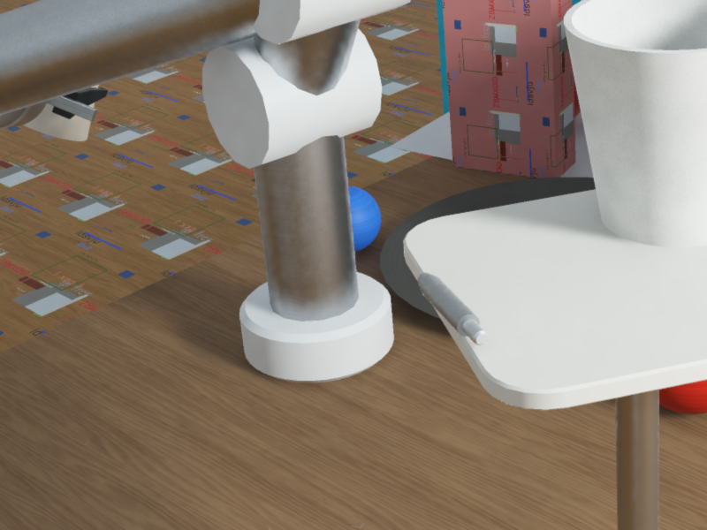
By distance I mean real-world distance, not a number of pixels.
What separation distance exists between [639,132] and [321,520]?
360mm

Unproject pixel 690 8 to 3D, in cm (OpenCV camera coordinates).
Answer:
(13.3, -10.1, 62.4)

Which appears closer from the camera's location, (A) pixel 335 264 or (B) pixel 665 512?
(B) pixel 665 512

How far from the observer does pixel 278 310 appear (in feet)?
3.272

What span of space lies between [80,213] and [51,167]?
0.281m

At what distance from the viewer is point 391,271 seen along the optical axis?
1.085 m

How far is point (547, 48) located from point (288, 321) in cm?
33.5

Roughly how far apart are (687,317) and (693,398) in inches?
14.02

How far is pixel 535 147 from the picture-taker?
1.229 meters

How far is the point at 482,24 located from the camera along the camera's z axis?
120.6 centimetres

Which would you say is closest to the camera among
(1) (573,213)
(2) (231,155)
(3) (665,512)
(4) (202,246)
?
(1) (573,213)

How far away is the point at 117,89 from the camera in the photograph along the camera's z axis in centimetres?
387.0

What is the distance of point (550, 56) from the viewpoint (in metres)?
1.188

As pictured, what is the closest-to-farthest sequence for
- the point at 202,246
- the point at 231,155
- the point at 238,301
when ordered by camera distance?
the point at 231,155
the point at 238,301
the point at 202,246

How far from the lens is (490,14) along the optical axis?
1199 millimetres

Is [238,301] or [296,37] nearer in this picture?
[296,37]

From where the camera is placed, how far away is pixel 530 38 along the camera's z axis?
3.904 feet

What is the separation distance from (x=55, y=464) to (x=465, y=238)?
1.315 feet

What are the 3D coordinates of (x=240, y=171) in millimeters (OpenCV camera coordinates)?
(-238, -197, 3336)

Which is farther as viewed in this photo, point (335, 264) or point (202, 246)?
point (202, 246)

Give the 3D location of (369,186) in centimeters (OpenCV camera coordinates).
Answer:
(1.3, -6.2, 125.6)

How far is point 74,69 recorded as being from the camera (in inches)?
36.10

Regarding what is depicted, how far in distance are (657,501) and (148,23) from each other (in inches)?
16.52
